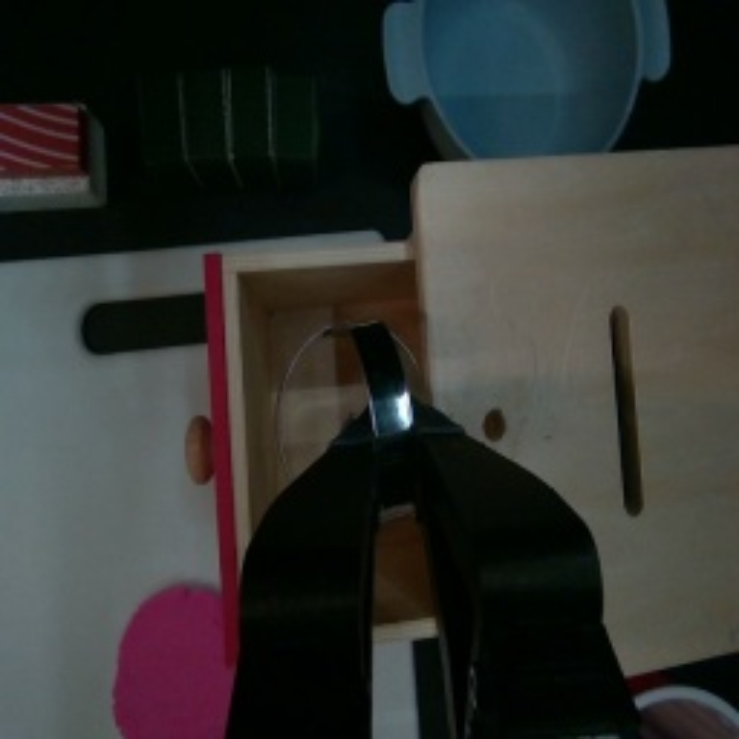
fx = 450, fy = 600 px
(1) Depth reading at the spot at 215,59?
Solution: The camera sees the spot at 215,59 at a depth of 0.273 m.
(2) Work out how far the spot at 653,518 is from the camera's viewpoint.
Solution: The spot at 653,518 lies at roughly 0.173 m from the camera.
(3) Camera-wise, the spot at 414,157 or the spot at 619,203, which is closer?
Solution: Out of the spot at 414,157 and the spot at 619,203, closest to the camera is the spot at 619,203.
(4) So how far away from us is the spot at 275,108 in this picture?
Solution: The camera sees the spot at 275,108 at a depth of 0.235 m.
(5) Please estimate how far the spot at 275,108 lies from the spot at 215,59.
Solution: The actual distance between the spot at 275,108 and the spot at 215,59 is close to 0.071 m.
